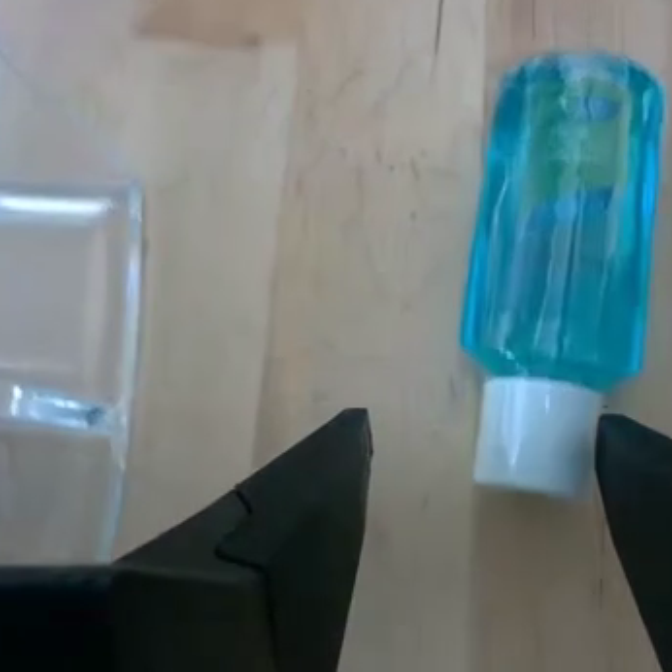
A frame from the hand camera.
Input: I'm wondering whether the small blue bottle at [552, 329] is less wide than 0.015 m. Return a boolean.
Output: false
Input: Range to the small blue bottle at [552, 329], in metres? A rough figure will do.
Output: Roughly 0.12 m.
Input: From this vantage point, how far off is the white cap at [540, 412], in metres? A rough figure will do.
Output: Approximately 0.12 m.
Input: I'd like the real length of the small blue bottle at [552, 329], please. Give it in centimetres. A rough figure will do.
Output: close to 9 cm
